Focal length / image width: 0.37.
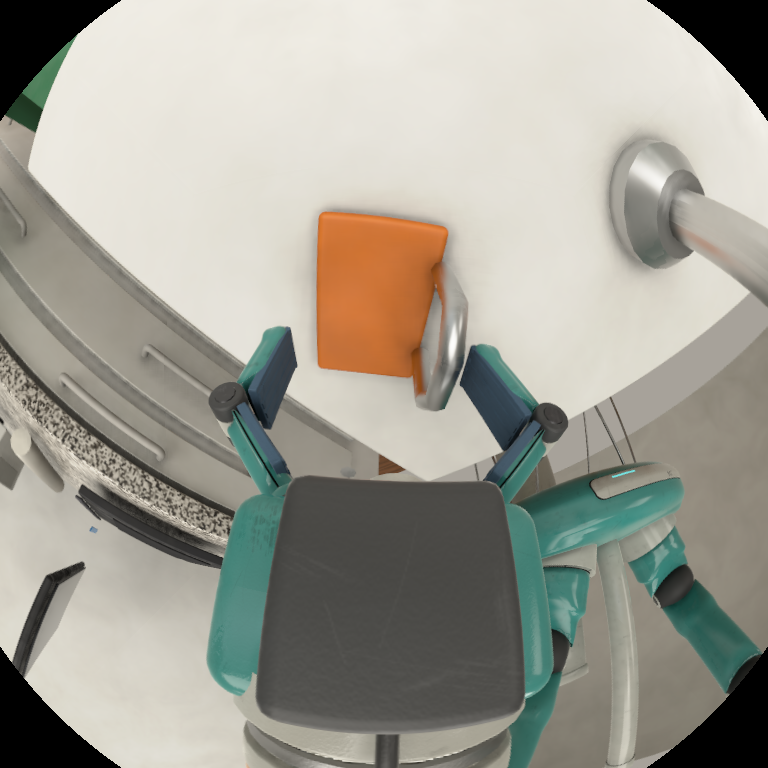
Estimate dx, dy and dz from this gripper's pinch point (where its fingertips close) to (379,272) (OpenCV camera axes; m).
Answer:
(-0.005, -0.046, 0.011)

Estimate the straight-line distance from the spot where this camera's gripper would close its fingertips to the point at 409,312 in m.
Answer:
0.042

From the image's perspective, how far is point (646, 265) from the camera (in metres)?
0.128

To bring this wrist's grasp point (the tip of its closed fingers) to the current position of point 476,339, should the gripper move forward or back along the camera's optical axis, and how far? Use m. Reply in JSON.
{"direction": "forward", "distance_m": 0.050}

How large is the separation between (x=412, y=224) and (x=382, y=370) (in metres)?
0.102

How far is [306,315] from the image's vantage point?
176 millimetres

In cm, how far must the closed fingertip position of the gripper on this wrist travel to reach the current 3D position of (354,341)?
5.1

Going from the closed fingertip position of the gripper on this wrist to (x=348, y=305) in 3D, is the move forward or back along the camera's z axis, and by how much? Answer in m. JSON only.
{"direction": "forward", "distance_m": 0.026}

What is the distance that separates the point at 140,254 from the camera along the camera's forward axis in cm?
13.3

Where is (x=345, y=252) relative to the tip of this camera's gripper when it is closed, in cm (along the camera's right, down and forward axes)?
(-2.3, -5.5, 0.3)

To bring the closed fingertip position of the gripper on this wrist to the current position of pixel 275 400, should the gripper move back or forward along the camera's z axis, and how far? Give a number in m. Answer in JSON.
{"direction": "back", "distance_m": 0.022}

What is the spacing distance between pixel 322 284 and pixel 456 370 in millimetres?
92

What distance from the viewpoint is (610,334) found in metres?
0.173

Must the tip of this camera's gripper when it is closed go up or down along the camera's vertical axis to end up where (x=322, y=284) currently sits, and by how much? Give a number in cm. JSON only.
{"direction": "up", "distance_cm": 4.1}

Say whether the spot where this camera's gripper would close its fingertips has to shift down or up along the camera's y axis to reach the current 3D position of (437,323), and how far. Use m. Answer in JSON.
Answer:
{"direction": "up", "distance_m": 0.024}

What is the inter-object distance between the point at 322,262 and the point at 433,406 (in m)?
0.097

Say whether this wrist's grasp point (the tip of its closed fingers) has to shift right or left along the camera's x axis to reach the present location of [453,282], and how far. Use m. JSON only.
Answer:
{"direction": "right", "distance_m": 0.030}

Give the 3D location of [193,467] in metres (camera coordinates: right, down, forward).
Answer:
(-0.363, 0.159, 0.433)

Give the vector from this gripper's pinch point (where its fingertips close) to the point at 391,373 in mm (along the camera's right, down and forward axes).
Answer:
(3, 9, 64)

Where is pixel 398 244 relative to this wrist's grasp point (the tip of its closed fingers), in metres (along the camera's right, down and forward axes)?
(0.006, -0.057, 0.000)
